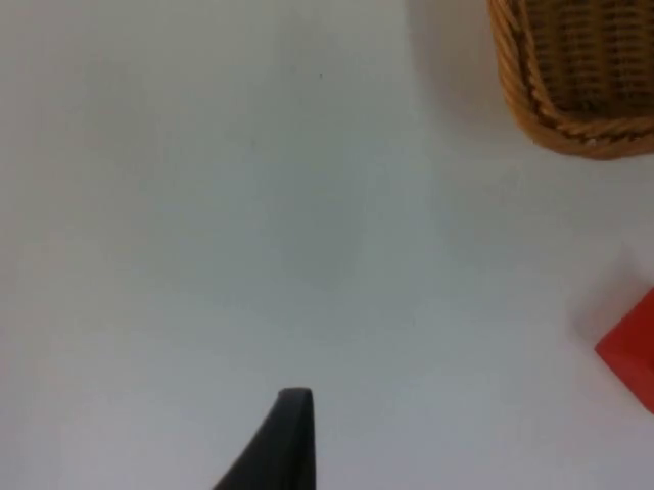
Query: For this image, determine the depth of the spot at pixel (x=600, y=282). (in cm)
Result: roughly 32.6 centimetres
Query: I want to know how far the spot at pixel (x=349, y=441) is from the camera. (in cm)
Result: roughly 31.3 centimetres
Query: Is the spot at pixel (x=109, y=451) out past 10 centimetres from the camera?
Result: yes
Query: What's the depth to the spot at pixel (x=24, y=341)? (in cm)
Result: roughly 30.3 centimetres
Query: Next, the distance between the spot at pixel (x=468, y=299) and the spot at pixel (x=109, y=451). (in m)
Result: roughly 0.191 metres
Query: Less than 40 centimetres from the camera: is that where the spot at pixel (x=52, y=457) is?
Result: yes
